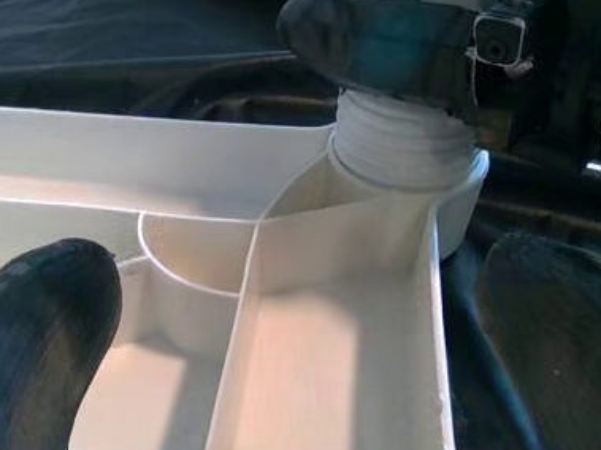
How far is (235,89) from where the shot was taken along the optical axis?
1.118 feet

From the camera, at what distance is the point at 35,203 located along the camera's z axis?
20.3cm

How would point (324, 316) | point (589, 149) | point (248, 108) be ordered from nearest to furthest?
point (589, 149)
point (324, 316)
point (248, 108)

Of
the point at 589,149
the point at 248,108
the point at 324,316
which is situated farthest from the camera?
the point at 248,108

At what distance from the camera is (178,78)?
342 mm

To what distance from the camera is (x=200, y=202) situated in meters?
0.258

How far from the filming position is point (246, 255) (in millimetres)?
204

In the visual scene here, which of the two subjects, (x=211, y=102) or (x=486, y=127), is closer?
(x=486, y=127)

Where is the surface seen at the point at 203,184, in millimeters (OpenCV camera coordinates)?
(-38, -16, 255)

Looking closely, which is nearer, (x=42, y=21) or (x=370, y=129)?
(x=370, y=129)

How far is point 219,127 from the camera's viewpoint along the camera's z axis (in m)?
0.242

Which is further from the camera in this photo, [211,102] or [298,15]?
[211,102]

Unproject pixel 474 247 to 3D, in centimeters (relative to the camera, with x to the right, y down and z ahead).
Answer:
(6.4, 0.8, 24.8)

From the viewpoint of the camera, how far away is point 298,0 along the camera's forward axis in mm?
183

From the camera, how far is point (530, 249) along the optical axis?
3.73 inches

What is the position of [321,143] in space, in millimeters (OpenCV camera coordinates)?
(7, -30, 241)

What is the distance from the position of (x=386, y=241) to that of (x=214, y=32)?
22.0cm

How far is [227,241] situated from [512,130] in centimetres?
9.0

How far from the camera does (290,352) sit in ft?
0.662

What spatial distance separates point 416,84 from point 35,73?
266 millimetres

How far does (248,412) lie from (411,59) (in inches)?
4.26

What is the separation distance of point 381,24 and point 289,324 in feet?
0.315

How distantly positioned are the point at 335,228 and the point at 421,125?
4.2cm
